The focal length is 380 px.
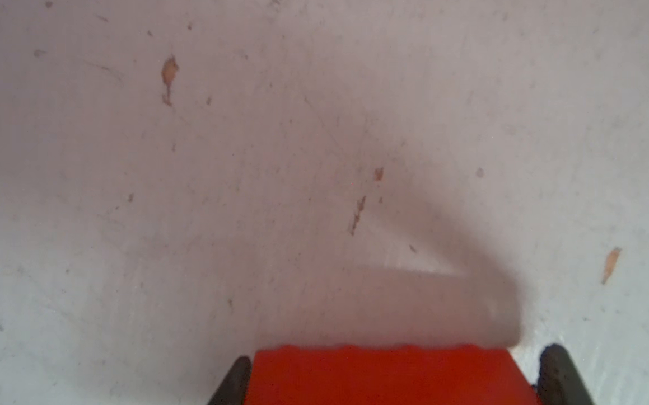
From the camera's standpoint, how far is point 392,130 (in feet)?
0.30

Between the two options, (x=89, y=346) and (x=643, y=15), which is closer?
(x=643, y=15)

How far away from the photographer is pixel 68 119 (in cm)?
9.3

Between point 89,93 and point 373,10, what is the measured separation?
0.07 meters

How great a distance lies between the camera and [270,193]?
0.10 m

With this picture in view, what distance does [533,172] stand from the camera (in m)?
0.09

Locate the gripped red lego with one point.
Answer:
(384, 396)

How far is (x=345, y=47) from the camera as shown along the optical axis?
0.09 meters

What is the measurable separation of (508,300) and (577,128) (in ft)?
0.14

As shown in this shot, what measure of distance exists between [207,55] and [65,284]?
2.64 inches

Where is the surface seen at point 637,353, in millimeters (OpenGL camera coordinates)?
(84, -38, -101)

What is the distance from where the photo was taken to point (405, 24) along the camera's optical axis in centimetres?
8.5

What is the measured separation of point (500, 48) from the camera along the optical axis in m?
0.09

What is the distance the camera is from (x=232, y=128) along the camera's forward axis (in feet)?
0.30

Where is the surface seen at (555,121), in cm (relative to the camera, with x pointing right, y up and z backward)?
(5.6, 1.9, -8.8)
